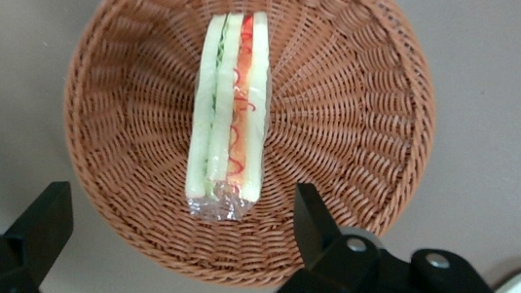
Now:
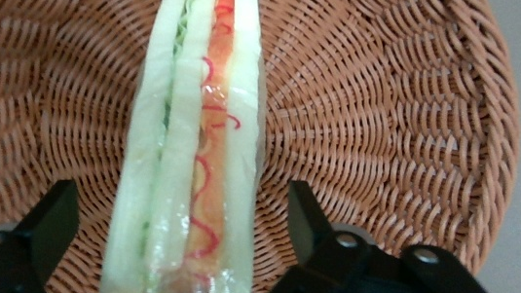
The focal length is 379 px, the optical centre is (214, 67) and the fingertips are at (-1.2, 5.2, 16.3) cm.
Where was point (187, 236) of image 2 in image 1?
[227, 165]
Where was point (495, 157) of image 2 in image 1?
[418, 129]
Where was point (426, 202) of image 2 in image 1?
[381, 158]
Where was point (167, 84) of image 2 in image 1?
[213, 85]
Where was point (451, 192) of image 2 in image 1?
[395, 151]
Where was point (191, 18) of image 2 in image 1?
[226, 42]
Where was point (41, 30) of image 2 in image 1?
[129, 47]
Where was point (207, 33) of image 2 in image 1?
[236, 53]
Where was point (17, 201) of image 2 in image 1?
[115, 156]
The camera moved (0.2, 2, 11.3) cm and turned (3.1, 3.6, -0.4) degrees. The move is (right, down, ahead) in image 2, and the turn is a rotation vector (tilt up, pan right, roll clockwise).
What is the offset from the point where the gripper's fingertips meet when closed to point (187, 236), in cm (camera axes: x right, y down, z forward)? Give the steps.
Match in image 1: (227, 165)
Lens distortion: small
Without the rotation = (227, 165) rotated by (-3.1, -3.6, 0.4) degrees = (202, 187)
Parallax in y = 187 - 236 = -49 px
Pixels from centre = 187 - 67 = 120 px
Depth = (focal length * move down - pixels from centre * move ahead) / parallax = (379 * 2 - 120 * 11.3) / (-49) = (758 - 1356) / (-49) = -598 / (-49) = 12.2 cm
Right of the camera = (x - centre x) * depth / focal length = (187 - 214) * 12.2 / 379 = -0.9 cm
Down from the camera = (y - centre y) * depth / focal length = (236 - 67) * 12.2 / 379 = 5.4 cm
From the fingertips = (right, down, depth) - fingertips = (-0.9, 5.4, 12.2) - (-1.2, 5.2, 16.3) = (0.3, 0.2, -4.1) cm
Between the fingers? maybe
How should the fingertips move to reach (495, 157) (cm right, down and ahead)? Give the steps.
Match in image 1: (418, 129)
Lens distortion: small
Without the rotation = (418, 129) rotated by (-3.1, -3.6, 0.4) degrees = (390, 149)
Parallax in x = 390 - 495 = -105 px
Pixels from centre = 390 - 214 = 176 px
Depth = (focal length * move right - pixels from centre * move ahead) / parallax = (379 * 0.2 - 176 * 11.3) / (-105) = (75.8 - 1988.8) / (-105) = -1913 / (-105) = 18.2 cm
Right of the camera = (x - centre x) * depth / focal length = (495 - 214) * 18.2 / 379 = 13.5 cm
Down from the camera = (y - centre y) * depth / focal length = (157 - 67) * 18.2 / 379 = 4.3 cm
From the fingertips = (right, down, depth) - fingertips = (13.5, 4.3, 18.2) - (-1.2, 5.2, 16.3) = (14.7, -0.9, 1.9) cm
Between the fingers? no
